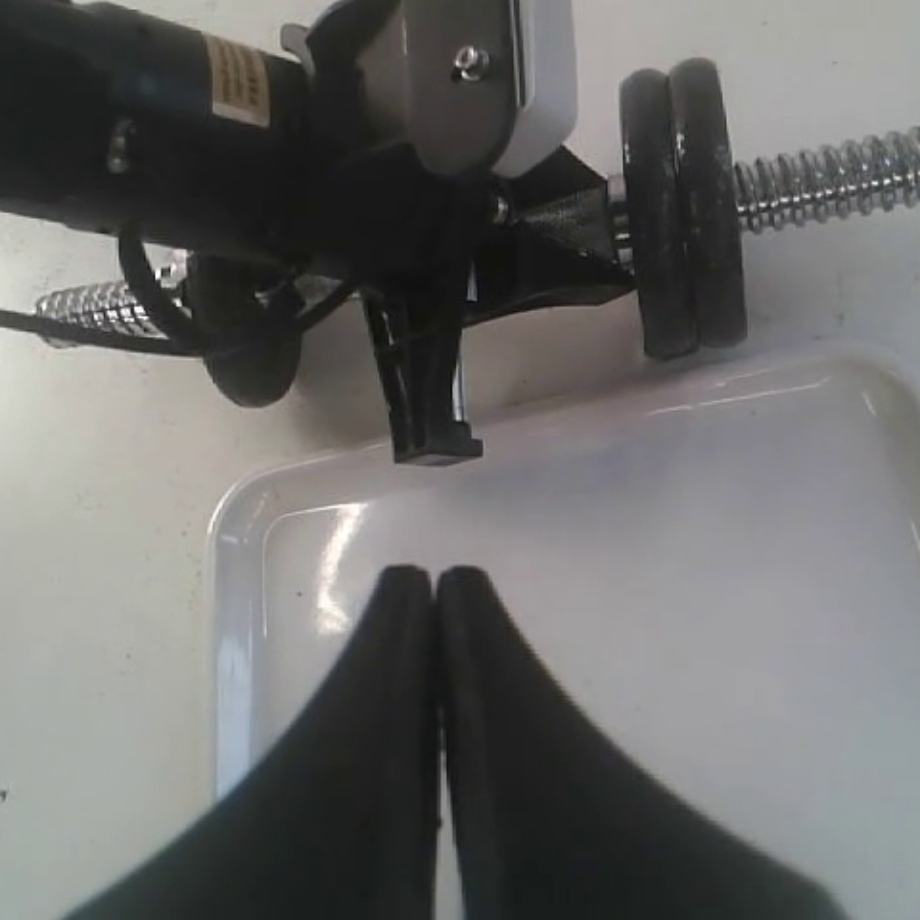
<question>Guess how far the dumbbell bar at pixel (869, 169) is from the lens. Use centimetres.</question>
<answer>Looks like 28.8 cm.</answer>
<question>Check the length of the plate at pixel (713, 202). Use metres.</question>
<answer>It's 0.086 m long.</answer>
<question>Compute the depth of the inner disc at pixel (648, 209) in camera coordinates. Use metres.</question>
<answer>I'd estimate 0.276 m.</answer>
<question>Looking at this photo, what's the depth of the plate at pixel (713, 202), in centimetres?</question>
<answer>Depth: 27.0 cm.</answer>
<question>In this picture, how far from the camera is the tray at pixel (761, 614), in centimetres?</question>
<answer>That's 30.3 cm.</answer>
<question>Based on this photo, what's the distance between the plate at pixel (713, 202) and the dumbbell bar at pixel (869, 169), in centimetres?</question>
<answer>Straight line: 5.7 cm.</answer>
